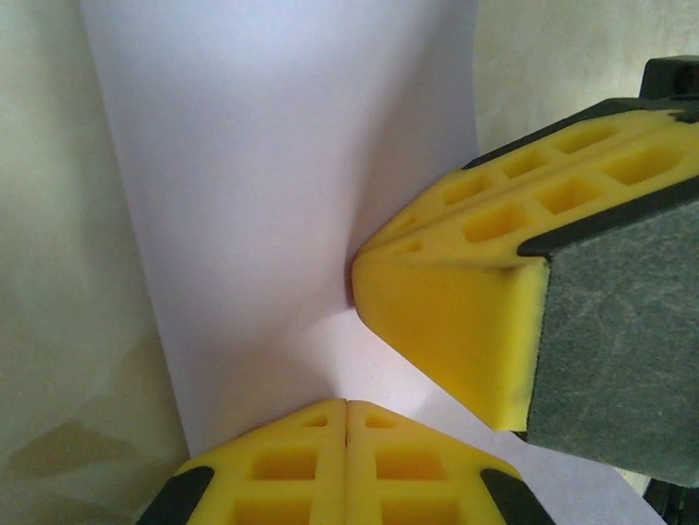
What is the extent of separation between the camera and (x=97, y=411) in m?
0.062

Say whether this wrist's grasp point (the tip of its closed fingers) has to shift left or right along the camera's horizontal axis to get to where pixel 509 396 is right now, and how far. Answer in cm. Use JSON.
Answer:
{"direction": "right", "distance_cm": 2.6}

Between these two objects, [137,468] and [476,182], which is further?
[476,182]

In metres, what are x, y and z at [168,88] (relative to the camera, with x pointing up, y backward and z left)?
(0.026, -0.062, 0.025)

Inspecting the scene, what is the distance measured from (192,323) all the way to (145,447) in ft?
0.068

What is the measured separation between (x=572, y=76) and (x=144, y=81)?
147 mm

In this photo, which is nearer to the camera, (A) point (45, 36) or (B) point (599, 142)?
(A) point (45, 36)

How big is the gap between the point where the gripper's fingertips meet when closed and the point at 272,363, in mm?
24

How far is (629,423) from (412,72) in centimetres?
8.0

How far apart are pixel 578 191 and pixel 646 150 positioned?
0.012 m

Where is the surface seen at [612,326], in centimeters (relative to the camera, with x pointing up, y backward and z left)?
(-0.9, -6.1, -3.8)

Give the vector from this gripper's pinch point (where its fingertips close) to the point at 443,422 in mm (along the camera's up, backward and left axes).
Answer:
(-11, -30, -29)

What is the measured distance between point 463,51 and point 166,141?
8.0cm

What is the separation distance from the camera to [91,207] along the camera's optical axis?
0.191 feet

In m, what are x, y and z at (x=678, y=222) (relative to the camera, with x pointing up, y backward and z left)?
(0.005, -0.053, -0.042)

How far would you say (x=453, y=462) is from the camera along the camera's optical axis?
6.7 cm

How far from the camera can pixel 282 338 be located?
0.270 ft

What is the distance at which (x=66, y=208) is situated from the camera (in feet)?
0.184

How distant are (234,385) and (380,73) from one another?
68 mm

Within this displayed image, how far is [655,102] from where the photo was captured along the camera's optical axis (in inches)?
3.32

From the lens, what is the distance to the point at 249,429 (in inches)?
3.15

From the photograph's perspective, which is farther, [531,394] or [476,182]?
[476,182]

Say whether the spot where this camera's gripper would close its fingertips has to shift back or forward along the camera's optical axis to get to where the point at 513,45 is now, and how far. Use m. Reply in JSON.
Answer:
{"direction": "forward", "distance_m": 0.028}

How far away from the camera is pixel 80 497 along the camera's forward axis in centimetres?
6.2

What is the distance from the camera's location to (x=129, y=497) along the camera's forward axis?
0.219ft
